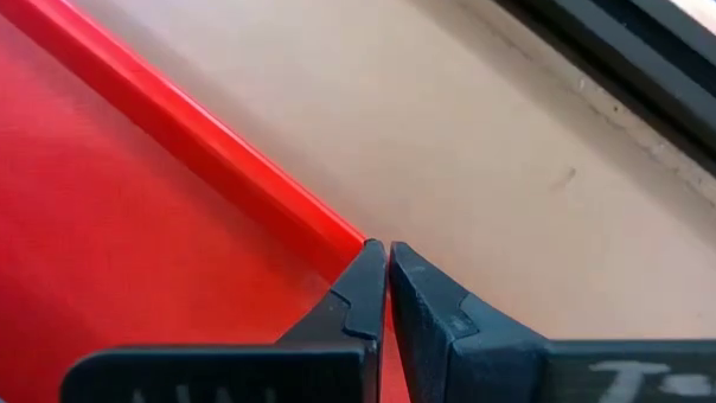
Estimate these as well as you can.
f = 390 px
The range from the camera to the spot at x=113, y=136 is 0.123 m.
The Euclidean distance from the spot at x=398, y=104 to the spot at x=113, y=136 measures 0.091 m.
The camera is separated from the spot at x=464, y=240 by 0.111 m.
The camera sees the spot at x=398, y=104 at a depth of 0.112 m.
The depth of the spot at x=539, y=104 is 0.109 m.
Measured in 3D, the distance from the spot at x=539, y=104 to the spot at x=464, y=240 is 0.044 m.
